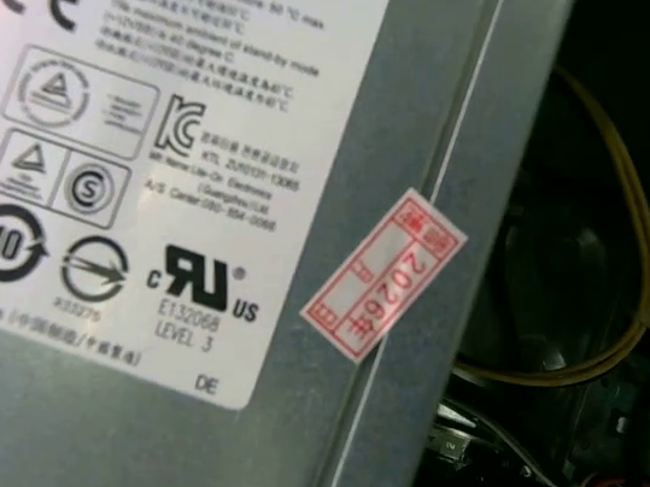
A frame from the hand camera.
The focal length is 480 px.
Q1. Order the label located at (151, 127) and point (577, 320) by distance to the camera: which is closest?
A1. The label located at (151, 127).

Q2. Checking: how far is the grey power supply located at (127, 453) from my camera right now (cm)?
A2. 4.2 centimeters.

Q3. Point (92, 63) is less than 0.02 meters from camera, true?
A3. No.

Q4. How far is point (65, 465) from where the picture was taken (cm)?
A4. 4.2 centimeters.

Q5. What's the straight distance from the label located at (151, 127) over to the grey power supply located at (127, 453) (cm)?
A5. 2.9 centimeters.

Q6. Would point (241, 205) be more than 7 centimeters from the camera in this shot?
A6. No.

